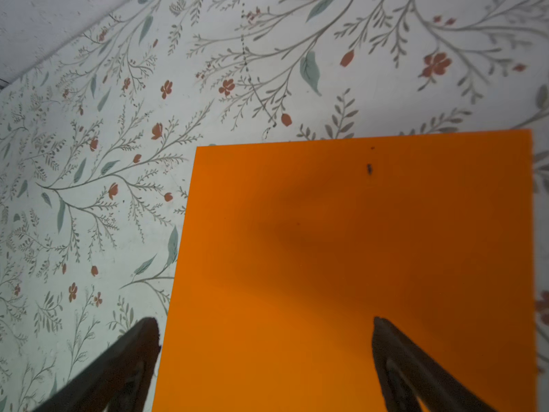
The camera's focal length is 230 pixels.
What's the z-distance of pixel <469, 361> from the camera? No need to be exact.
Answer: Maybe 10 centimeters.
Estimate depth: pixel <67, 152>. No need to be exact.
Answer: It's about 28 centimeters away.
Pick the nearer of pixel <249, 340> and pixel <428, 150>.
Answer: Looks like pixel <428, 150>.
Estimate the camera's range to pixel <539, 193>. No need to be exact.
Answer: It's roughly 10 centimeters from the lens.
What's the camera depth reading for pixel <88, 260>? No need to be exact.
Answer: Roughly 23 centimeters.
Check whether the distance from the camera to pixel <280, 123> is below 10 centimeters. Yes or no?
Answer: no
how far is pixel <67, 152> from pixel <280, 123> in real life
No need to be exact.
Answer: Approximately 29 centimeters.
